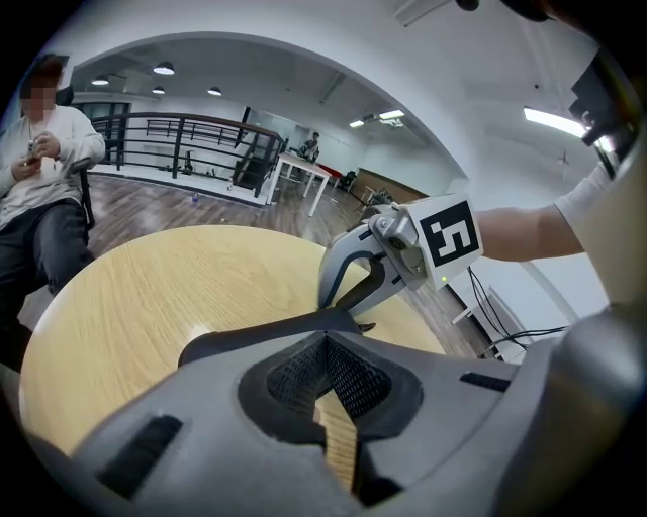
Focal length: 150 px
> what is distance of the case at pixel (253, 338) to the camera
10.4 centimetres
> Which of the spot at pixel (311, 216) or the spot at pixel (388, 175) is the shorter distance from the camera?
the spot at pixel (311, 216)
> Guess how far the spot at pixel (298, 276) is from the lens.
23.8 centimetres
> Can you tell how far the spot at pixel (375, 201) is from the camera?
421.8 centimetres
